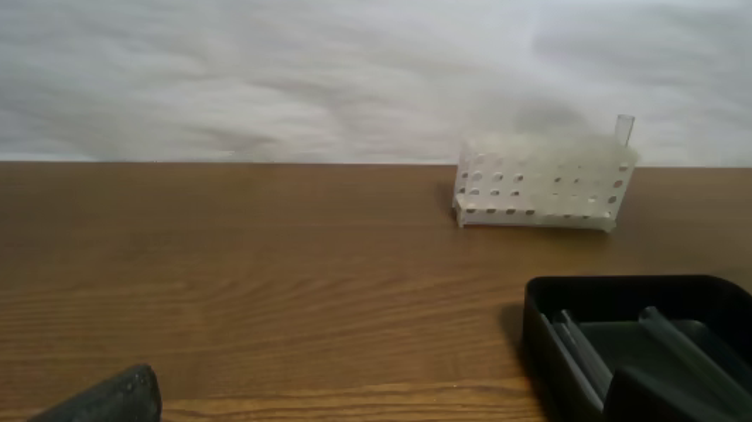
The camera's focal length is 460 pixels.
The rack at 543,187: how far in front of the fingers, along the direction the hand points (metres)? 0.390 m.
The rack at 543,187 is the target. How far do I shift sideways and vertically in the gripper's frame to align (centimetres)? 16.4 cm right, then 10.5 cm down.
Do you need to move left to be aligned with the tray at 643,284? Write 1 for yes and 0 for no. 0
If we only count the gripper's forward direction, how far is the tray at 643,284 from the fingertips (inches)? 9.6 in.
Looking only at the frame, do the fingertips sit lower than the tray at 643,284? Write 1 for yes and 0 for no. 1.
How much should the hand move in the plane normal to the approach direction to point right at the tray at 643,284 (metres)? 0.207 m right, then 0.132 m down.
